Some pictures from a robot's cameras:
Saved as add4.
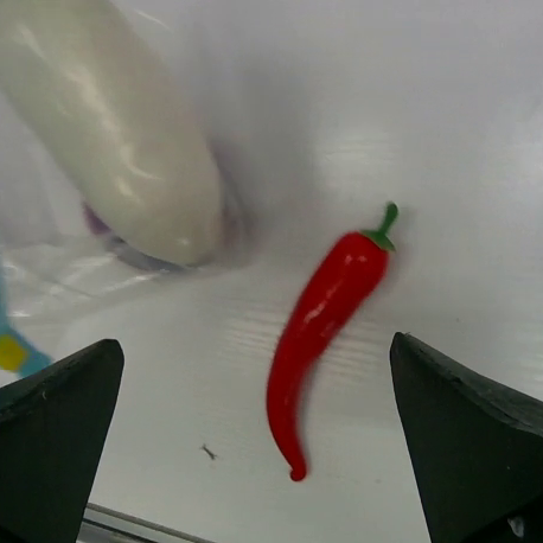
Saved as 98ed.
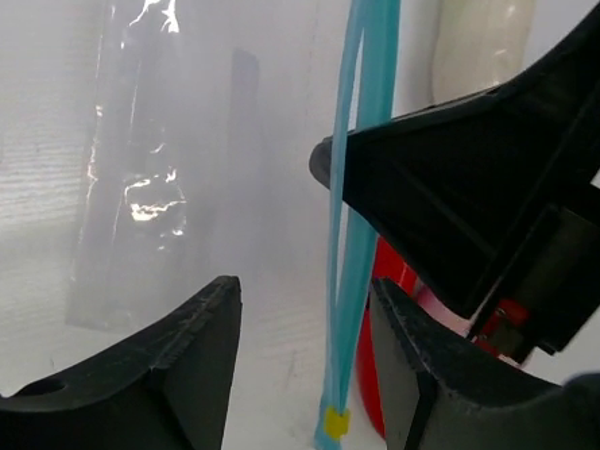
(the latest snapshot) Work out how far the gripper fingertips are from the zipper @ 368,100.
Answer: I estimate 6.5 centimetres.
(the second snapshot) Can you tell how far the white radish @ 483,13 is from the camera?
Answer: Roughly 32.1 centimetres from the viewpoint.
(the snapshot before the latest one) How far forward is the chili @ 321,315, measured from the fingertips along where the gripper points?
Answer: Around 6.5 centimetres forward.
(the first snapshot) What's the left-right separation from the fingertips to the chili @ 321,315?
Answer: 3.2 centimetres right or so.
